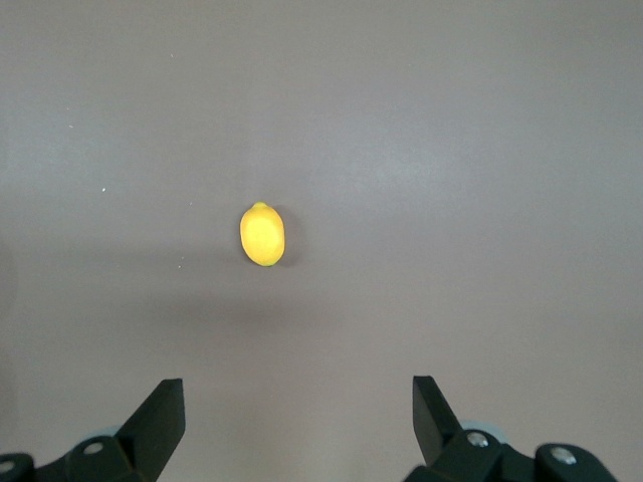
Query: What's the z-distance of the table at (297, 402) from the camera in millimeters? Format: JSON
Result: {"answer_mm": 609}
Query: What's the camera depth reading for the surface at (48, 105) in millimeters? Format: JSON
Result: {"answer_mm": 560}
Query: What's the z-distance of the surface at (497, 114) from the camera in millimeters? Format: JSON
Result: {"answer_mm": 563}
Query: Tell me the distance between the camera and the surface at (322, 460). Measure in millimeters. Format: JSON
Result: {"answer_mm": 619}
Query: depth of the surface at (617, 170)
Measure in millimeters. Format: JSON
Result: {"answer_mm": 571}
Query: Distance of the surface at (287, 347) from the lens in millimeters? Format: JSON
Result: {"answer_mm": 600}
